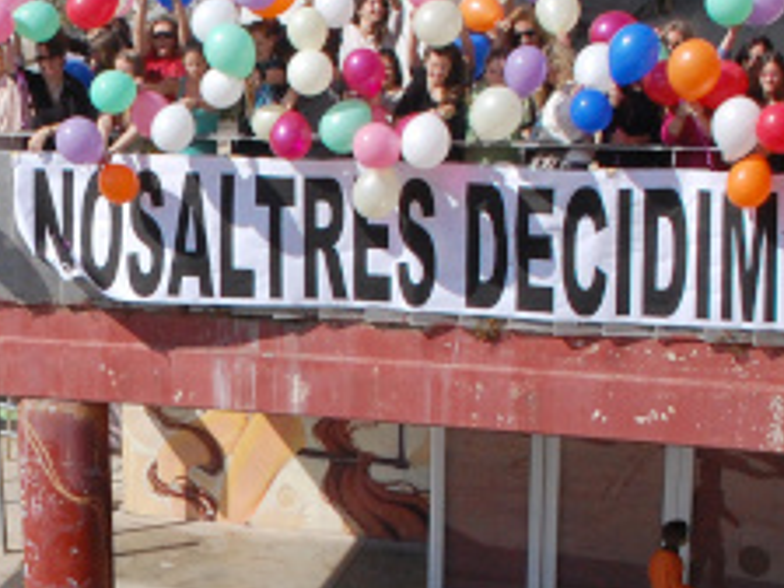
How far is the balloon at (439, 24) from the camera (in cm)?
1070.3
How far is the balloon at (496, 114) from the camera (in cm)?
1052.3
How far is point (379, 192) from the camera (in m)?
11.008
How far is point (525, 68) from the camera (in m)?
10.555
